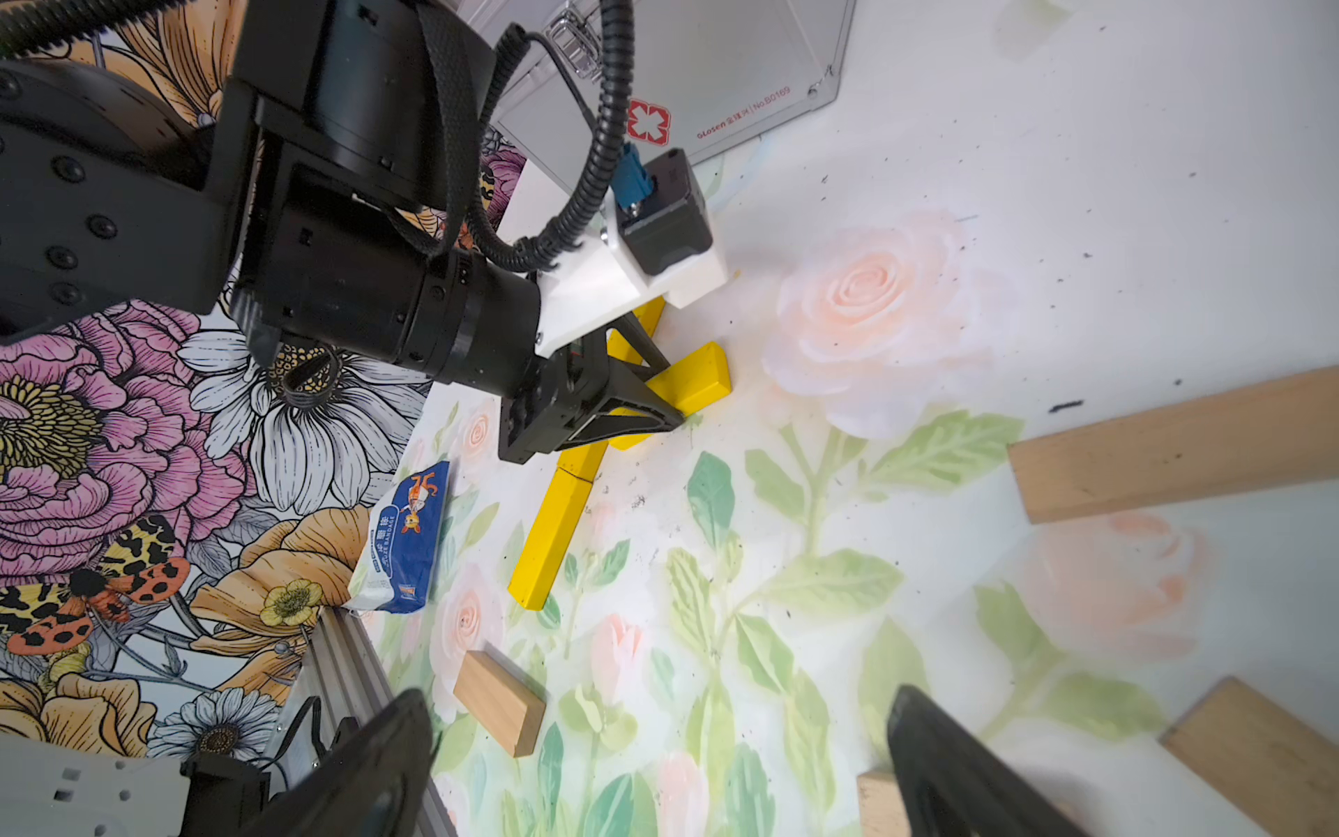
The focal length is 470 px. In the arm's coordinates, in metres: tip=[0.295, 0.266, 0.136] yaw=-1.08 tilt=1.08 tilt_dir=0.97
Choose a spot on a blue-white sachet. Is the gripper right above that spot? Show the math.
Blue-white sachet: at (403, 540)
Spot straight below the gripper: (879, 691)
Gap right in the picture ~ -0.413 m
Gap up in the picture ~ 0.113 m
Picture right, in the arm's axes = (cos(yaw), sin(yaw)) = (cos(-1.08), sin(-1.08)) = (0.471, -0.882)
Picture up, in the arm's axes = (-sin(yaw), cos(yaw)) = (0.882, 0.471)
Move = gap right * picture right + gap up * picture up = -0.413 * (0.471, -0.882) + 0.113 * (0.882, 0.471) = (-0.095, 0.417) m
New position = tip + move = (0.295, 0.266) + (-0.095, 0.417) = (0.200, 0.683) m
Distance to move = sqrt((-0.095)**2 + 0.417**2) = 0.428 m
Lined up (within 0.02 m)? 0.428 >= 0.02, so no
